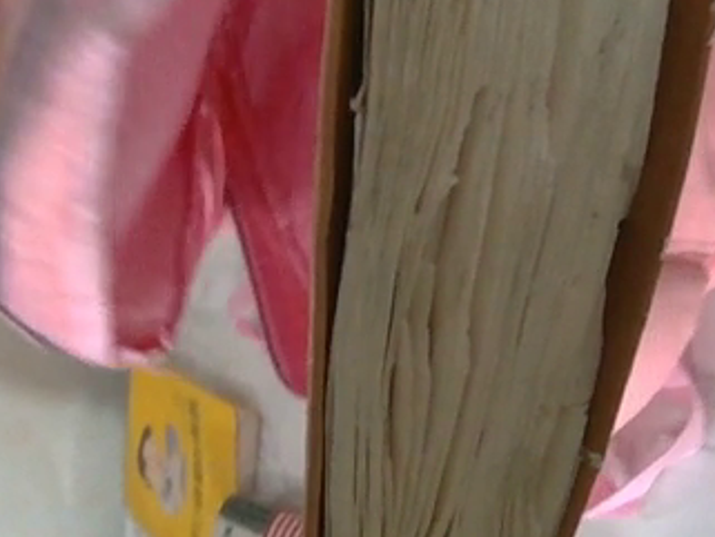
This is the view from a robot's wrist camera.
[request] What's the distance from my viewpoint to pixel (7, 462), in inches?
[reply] Pixel (7, 462) sits about 32 in away.
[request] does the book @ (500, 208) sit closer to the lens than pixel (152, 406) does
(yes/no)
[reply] yes
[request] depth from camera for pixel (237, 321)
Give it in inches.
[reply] Roughly 24 in from the viewpoint.
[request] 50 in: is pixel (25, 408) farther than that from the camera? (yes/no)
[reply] no
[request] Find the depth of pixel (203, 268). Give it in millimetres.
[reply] Looks like 681 mm.
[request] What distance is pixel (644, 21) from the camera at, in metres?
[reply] About 0.06 m from the camera.
